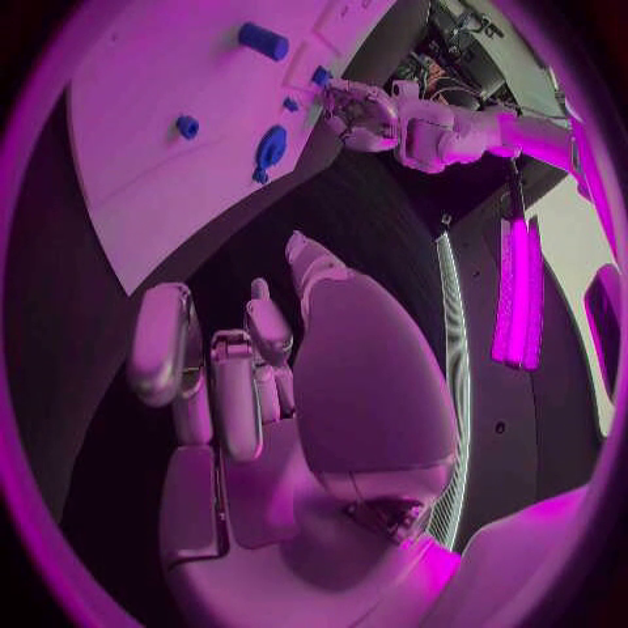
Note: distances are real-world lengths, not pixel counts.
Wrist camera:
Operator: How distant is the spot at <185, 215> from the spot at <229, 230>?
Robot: 155mm
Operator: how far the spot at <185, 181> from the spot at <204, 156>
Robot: 28mm
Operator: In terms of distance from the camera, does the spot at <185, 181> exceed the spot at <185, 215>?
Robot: no
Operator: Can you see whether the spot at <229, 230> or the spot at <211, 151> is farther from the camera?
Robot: the spot at <229, 230>
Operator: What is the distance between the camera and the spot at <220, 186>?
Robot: 190mm
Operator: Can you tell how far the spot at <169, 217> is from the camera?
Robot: 140mm
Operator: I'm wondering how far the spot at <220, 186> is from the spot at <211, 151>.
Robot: 57mm
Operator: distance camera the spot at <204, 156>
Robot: 132mm
